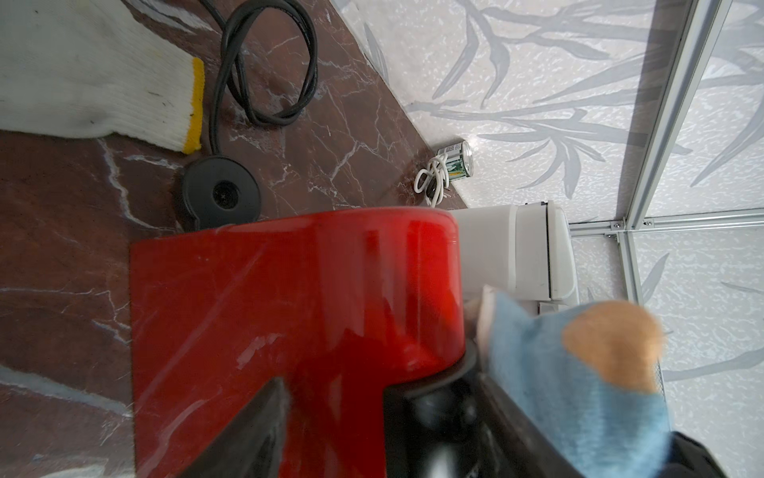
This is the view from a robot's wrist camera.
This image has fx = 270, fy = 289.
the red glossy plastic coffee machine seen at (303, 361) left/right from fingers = 2.7 cm left
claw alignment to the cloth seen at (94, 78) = 17.2 cm left, 9.5 cm up
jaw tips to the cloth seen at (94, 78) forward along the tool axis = 12.2 cm
